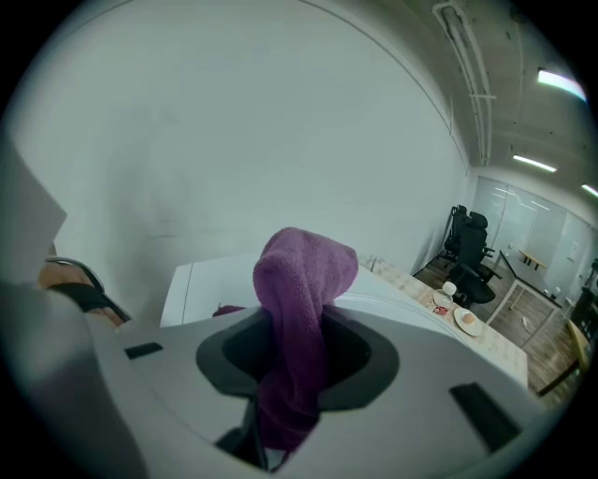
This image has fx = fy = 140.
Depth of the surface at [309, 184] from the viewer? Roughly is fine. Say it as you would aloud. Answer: fifty-five centimetres
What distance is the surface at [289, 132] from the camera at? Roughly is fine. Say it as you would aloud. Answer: forty-three centimetres
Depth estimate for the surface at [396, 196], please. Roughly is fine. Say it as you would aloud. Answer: eighty-four centimetres
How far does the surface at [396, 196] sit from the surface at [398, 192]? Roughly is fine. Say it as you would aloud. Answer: four centimetres
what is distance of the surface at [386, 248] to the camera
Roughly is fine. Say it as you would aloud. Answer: one hundred centimetres
